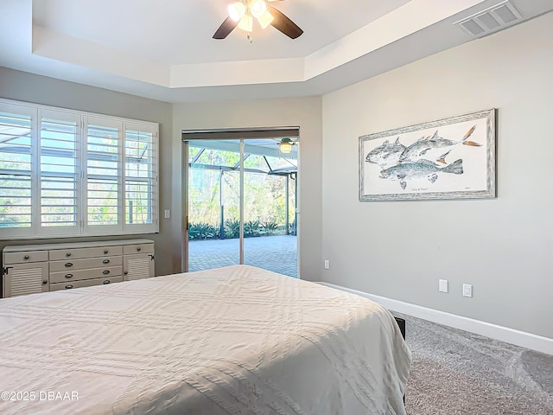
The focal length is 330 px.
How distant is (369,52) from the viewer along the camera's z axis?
3162 mm

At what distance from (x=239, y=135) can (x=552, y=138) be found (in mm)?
3460

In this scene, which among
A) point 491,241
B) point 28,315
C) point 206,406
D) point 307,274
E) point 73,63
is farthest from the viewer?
point 307,274

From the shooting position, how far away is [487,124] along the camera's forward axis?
112 inches

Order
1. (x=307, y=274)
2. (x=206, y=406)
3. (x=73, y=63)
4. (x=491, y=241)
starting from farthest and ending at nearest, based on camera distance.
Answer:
1. (x=307, y=274)
2. (x=73, y=63)
3. (x=491, y=241)
4. (x=206, y=406)

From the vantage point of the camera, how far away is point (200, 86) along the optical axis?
4078mm

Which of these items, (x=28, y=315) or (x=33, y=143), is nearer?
(x=28, y=315)

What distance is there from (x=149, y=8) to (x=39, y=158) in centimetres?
211

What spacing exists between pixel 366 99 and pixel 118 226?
3486 millimetres

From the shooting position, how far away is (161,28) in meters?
3.19

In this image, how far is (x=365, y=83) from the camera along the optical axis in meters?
3.93

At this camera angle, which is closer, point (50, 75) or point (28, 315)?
point (28, 315)

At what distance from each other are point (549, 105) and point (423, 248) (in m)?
1.59

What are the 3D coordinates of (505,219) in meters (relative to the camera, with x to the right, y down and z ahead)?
(1.93, 0.10, 2.76)

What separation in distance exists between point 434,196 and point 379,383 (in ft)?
7.56

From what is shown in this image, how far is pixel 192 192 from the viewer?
489 centimetres

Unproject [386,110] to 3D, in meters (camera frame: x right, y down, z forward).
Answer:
(1.25, -1.10, 3.71)

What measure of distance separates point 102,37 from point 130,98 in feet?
3.46

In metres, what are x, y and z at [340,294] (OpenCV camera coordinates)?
(0.35, 0.47, 1.77)

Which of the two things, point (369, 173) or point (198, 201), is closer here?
point (369, 173)

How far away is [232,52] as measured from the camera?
373 centimetres

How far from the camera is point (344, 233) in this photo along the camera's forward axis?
4223mm

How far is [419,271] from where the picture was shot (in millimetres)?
3402
